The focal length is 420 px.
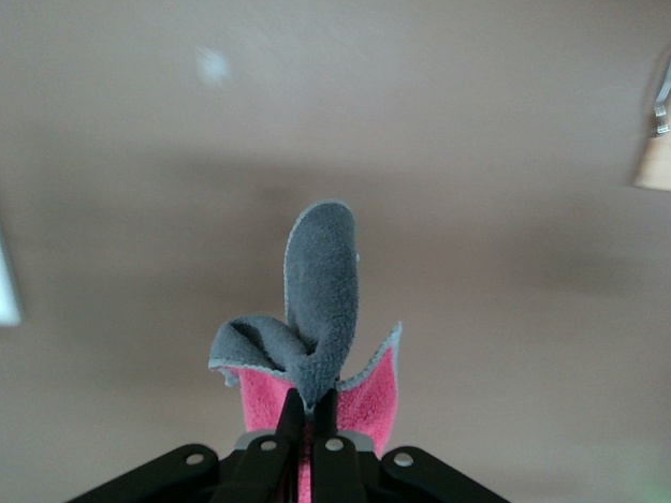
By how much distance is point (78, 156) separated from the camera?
0.423 meters

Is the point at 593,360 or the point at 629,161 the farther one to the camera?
the point at 593,360

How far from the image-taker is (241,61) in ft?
1.347

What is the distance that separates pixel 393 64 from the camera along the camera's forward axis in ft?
1.405

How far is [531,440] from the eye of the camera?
2.104 ft

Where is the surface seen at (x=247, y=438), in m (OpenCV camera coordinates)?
(-0.028, 0.059, 0.129)

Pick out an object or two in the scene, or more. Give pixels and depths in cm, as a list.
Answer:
- cloth (324, 305): 17.5 cm

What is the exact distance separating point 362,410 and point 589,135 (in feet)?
1.546

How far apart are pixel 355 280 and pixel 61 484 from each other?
621mm

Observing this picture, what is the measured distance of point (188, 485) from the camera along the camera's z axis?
0.102 meters

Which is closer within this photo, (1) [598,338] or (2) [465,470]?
(1) [598,338]

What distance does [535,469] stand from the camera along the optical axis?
2.183ft

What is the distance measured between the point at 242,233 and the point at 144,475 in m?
0.383

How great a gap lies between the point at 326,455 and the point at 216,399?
481 millimetres

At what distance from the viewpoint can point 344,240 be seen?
0.190m

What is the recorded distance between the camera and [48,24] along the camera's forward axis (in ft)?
1.251

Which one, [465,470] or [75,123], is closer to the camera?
[75,123]

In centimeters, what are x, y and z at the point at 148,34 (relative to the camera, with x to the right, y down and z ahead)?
(-17.7, -20.5, 39.4)
